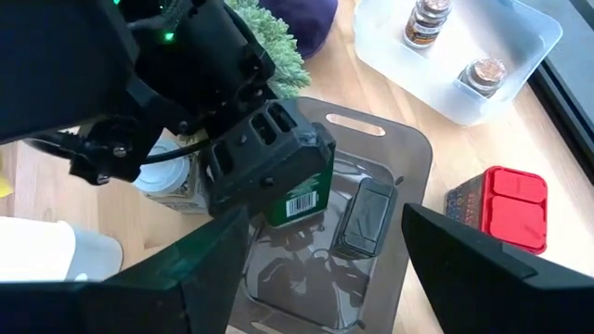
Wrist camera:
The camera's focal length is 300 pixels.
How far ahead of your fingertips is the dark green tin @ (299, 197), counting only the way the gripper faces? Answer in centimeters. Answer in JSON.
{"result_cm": 12.7}
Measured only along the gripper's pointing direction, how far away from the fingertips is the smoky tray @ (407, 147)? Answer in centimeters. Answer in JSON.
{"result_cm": 16.8}
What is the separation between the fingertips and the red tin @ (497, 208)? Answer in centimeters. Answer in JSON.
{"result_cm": 19.8}
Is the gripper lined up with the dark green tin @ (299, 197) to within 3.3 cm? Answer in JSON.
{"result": false}
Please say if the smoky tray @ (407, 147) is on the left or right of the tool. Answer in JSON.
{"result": "right"}
